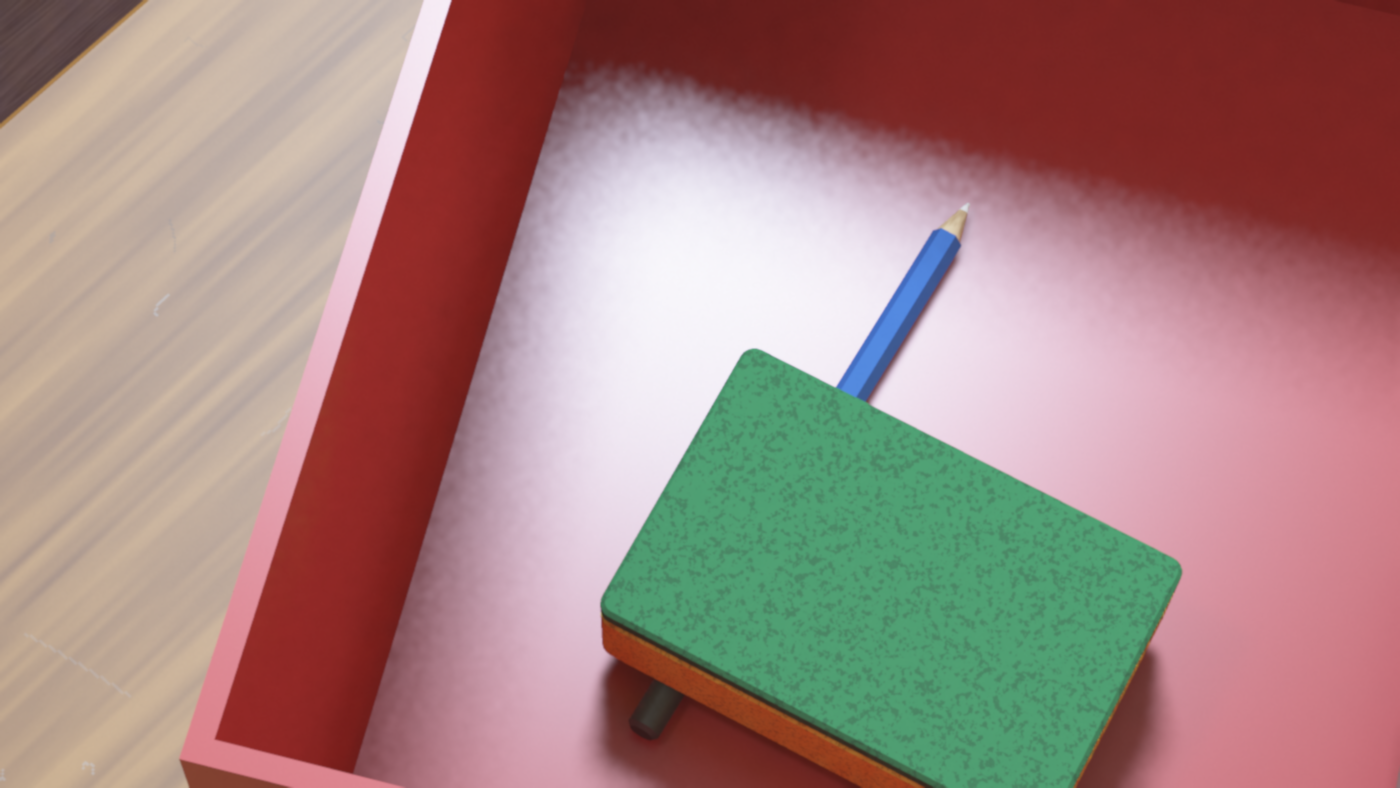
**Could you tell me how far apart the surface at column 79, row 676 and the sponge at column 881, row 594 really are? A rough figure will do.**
18cm

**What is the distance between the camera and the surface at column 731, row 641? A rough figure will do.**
74cm

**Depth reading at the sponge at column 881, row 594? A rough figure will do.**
75cm

